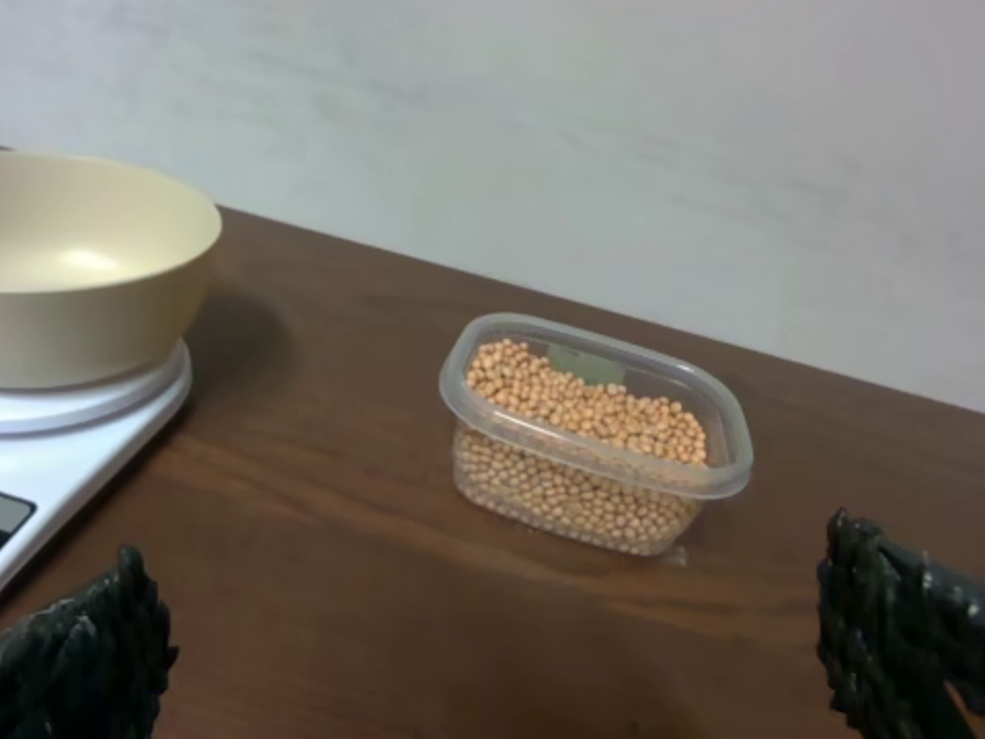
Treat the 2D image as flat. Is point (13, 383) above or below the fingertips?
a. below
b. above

b

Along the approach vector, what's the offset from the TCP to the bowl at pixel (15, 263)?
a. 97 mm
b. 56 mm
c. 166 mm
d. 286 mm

d

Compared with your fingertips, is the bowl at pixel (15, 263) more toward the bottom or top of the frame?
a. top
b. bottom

a

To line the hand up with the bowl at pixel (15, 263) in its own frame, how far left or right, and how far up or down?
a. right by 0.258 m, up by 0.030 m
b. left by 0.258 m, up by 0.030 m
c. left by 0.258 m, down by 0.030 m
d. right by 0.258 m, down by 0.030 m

c

